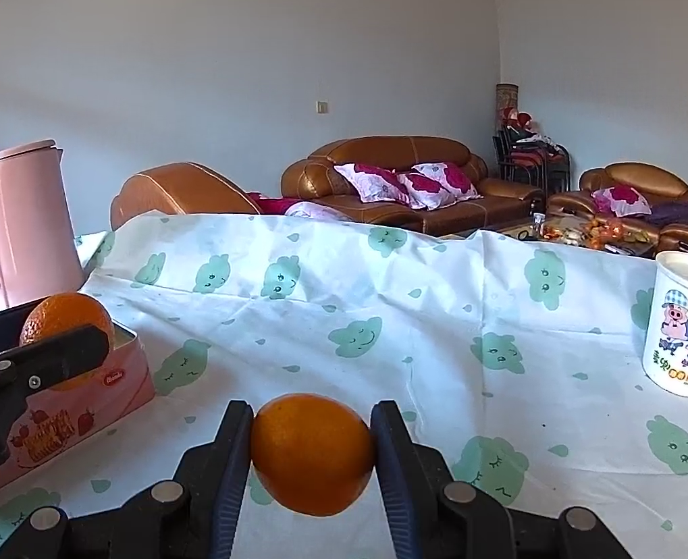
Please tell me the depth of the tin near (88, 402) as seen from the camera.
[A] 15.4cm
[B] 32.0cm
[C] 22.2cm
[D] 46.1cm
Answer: C
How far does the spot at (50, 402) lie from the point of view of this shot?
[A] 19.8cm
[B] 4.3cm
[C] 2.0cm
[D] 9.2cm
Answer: A
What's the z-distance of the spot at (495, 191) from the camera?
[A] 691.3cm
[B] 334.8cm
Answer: B
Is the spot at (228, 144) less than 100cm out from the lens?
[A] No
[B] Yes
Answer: A
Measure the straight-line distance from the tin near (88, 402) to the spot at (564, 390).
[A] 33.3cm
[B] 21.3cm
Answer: A
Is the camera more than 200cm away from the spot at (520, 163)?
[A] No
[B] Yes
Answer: B
